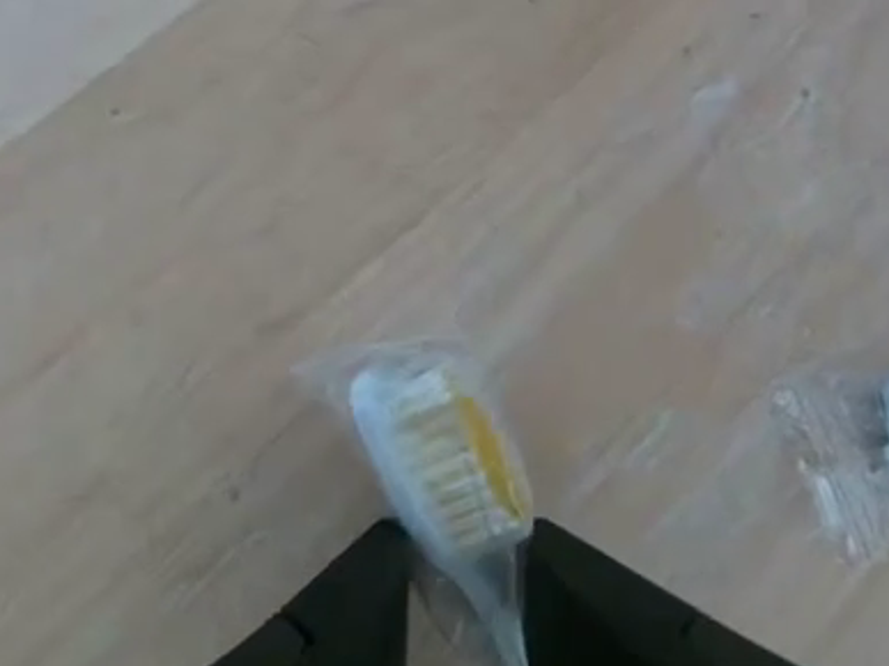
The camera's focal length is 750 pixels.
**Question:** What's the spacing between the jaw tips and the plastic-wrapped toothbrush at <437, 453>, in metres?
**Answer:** 0.021 m.

